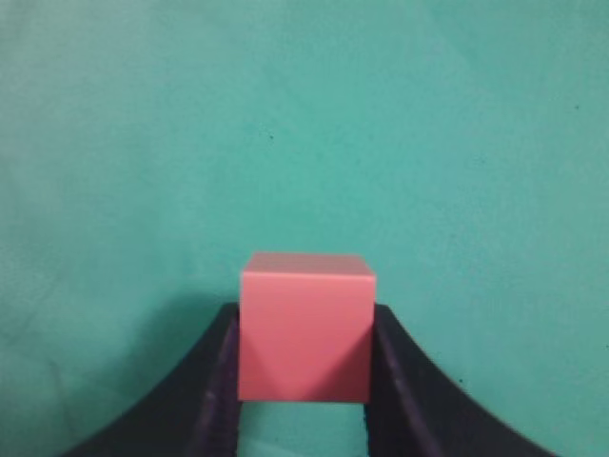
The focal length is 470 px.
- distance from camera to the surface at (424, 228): 18.2 cm
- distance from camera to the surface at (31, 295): 16.9 cm
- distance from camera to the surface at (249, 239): 17.7 cm
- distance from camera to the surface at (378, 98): 18.7 cm
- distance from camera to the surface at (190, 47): 18.4 cm
